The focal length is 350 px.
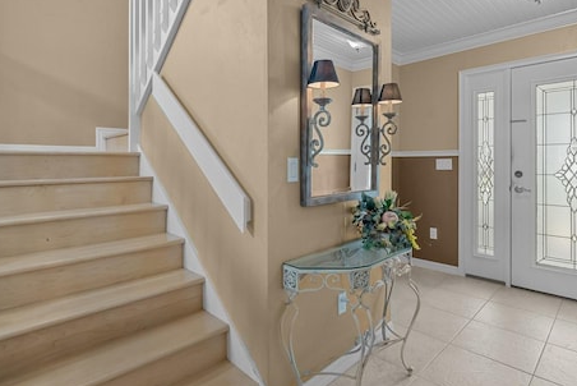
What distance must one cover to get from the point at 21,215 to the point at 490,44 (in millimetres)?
4004

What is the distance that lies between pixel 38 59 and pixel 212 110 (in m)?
2.08

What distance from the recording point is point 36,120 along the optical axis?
9.73ft

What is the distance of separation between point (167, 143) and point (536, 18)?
3.32m

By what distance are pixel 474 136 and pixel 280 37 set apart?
2714 mm

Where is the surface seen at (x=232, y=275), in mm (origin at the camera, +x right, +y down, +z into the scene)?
(-278, 410, 1824)

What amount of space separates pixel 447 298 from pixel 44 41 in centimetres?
411

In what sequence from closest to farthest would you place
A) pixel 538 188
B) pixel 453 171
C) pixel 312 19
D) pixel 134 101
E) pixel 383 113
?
pixel 312 19
pixel 383 113
pixel 134 101
pixel 538 188
pixel 453 171

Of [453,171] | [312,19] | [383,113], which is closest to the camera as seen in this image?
[312,19]

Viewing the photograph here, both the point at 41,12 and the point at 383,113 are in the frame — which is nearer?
the point at 383,113

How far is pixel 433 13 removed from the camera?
2851mm

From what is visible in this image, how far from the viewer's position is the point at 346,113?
6.85 ft

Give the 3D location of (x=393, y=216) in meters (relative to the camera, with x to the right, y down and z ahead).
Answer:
(0.58, 0.12, 1.89)

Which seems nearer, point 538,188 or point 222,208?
point 222,208

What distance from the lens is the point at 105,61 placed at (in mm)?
3258

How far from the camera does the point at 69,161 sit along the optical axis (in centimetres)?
227

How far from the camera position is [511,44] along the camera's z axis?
3139 millimetres

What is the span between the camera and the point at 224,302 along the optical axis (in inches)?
74.1

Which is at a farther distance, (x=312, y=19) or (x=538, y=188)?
(x=538, y=188)

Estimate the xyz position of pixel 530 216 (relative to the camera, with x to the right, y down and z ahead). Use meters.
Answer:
(2.24, 0.21, 3.15)

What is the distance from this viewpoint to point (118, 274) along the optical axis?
186 centimetres

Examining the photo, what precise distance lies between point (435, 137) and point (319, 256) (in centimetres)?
262

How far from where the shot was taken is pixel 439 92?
12.1 ft
